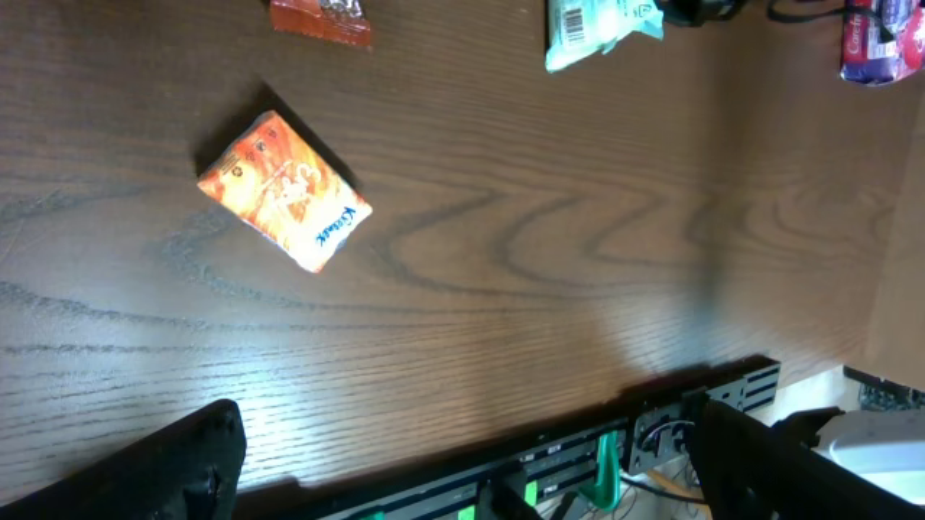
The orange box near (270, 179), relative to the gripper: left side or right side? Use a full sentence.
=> Relative to the end effector, the orange box near (270, 179) falls on the left.
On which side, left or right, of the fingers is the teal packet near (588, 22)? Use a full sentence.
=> In the photo, the teal packet near (588, 22) is found to the right of the gripper.
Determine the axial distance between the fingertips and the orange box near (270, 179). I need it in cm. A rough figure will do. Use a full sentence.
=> Moving straight along its axis, the tool tip reaches the level of the orange box near (270, 179) after 16 centimeters.
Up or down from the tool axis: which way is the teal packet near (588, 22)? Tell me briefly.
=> It's up in the gripper's frame.
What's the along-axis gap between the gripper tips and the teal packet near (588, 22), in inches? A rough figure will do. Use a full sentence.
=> Along where the gripper points, the separation between its tips and the teal packet near (588, 22) is 12 inches.
